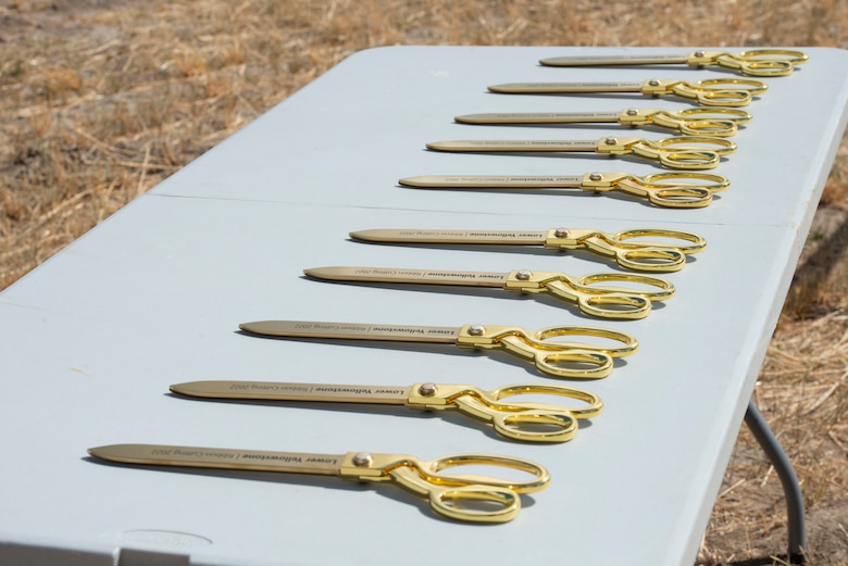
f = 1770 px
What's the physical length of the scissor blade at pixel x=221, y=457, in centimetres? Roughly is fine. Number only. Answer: 21
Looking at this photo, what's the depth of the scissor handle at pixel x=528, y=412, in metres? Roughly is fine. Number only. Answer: 1.47
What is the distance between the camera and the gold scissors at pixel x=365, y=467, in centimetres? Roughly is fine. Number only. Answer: 141
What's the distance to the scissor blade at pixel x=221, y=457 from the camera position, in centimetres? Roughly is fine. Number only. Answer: 143
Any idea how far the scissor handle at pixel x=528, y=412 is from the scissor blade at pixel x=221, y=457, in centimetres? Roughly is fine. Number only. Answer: 26
